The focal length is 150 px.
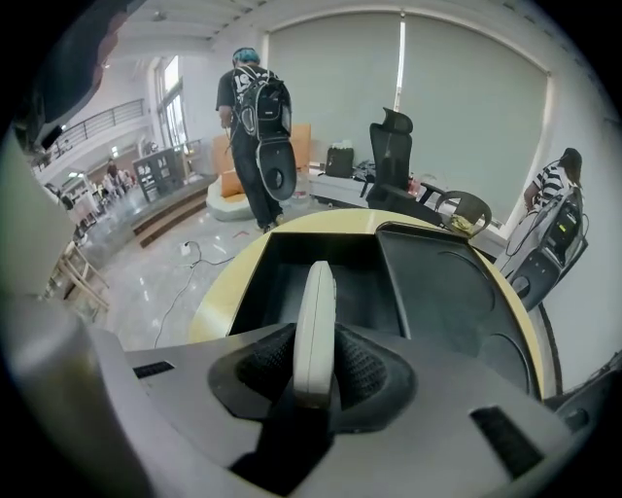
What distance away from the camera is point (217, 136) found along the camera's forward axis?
1971mm

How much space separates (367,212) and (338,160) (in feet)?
5.816

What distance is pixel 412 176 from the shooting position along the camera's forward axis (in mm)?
1545

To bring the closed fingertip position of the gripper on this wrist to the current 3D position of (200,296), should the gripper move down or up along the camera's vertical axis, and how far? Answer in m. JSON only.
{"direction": "down", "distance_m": 0.269}

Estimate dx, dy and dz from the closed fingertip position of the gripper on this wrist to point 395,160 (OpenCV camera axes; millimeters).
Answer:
(692, -825, 946)

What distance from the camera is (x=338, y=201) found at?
203.5 centimetres

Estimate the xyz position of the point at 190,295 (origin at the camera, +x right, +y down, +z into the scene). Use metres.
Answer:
(-0.920, 0.324, 0.875)

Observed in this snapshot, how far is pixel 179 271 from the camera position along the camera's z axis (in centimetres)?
100.3

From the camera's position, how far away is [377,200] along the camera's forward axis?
3.758ft

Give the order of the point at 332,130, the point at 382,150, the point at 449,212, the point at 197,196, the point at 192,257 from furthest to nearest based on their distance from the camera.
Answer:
1. the point at 197,196
2. the point at 332,130
3. the point at 449,212
4. the point at 192,257
5. the point at 382,150

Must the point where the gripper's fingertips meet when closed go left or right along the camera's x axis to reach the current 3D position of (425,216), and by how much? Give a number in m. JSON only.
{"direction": "right", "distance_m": 0.912}

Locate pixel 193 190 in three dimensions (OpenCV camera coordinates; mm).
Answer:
(-2013, -1021, 1950)

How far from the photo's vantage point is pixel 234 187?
164.7cm

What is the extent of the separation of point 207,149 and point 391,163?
327.4 cm

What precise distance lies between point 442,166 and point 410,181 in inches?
18.67

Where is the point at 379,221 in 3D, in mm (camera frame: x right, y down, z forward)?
(152, -70, 325)

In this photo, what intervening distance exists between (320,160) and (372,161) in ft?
2.507

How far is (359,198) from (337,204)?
1.082 feet

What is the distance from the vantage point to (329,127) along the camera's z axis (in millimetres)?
1629

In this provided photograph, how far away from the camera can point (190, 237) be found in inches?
52.61

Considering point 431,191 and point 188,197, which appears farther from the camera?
point 188,197

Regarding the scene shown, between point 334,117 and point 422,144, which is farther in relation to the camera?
point 334,117

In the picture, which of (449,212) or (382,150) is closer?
(382,150)

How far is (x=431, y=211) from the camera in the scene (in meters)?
1.091

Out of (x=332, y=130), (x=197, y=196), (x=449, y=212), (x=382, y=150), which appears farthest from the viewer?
(x=197, y=196)

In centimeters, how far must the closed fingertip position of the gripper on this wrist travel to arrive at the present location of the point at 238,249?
135.6

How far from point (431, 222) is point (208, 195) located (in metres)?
2.386
